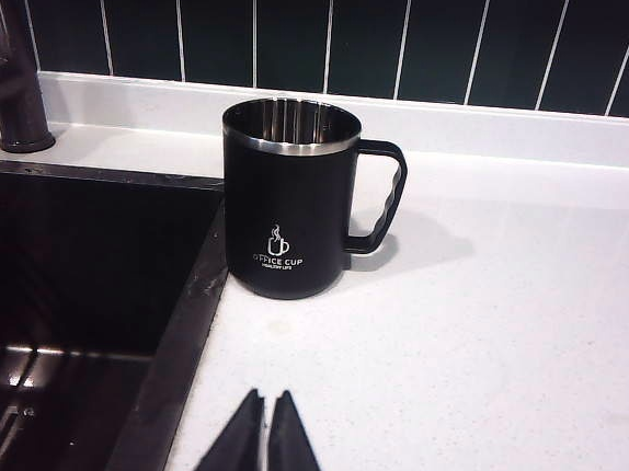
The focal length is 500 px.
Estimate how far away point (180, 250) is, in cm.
46.3
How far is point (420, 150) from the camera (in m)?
0.56
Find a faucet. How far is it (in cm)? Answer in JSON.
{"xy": [1, 81], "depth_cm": 43.6}
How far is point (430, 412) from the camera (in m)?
0.26
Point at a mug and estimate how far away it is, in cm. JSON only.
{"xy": [290, 149], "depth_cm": 27.1}
